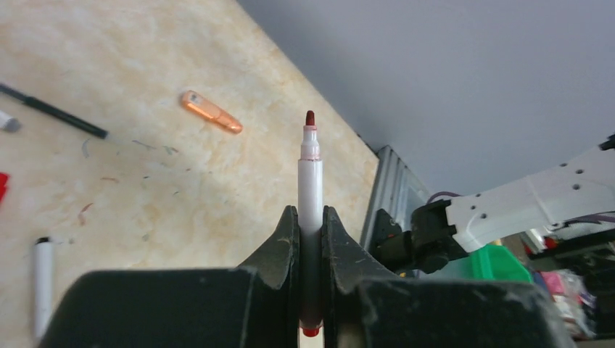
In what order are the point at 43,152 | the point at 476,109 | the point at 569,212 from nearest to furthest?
1. the point at 43,152
2. the point at 569,212
3. the point at 476,109

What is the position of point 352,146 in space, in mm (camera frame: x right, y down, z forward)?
(82, -57, 652)

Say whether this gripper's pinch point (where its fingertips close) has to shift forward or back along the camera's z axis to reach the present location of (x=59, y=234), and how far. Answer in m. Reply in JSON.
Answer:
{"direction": "forward", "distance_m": 0.105}

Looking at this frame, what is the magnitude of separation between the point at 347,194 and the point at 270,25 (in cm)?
40.7

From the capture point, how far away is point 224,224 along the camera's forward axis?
0.365 metres

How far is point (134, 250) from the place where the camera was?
288mm

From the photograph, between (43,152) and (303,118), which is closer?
(43,152)

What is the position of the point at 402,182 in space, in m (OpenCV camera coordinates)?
(0.213, 0.020, 0.739)

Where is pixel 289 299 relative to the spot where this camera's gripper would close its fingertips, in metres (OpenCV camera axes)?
(-0.006, 0.014, -0.066)

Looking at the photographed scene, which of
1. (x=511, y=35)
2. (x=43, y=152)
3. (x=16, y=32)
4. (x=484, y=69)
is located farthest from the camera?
(x=484, y=69)

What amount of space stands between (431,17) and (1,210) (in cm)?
66.2

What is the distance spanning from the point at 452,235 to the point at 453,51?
381mm

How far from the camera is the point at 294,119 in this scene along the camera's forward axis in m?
0.552

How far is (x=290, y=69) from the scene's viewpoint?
0.616 metres

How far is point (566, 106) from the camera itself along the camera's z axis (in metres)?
0.607

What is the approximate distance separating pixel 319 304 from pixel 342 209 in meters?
0.430

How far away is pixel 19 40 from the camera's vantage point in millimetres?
296

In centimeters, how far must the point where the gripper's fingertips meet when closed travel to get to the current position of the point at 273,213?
28.3

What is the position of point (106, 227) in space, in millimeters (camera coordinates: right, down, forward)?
(-186, 48, 280)

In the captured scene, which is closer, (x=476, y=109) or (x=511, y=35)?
(x=511, y=35)

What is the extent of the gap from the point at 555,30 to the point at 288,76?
1.573 ft

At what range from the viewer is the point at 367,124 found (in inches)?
29.72

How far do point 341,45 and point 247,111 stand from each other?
302 mm

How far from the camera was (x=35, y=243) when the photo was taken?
0.241 m

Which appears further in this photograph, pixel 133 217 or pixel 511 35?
pixel 511 35

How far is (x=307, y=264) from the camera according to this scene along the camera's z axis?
112mm

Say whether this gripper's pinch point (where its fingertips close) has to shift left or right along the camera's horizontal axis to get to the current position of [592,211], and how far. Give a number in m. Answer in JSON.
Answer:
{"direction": "right", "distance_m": 0.318}
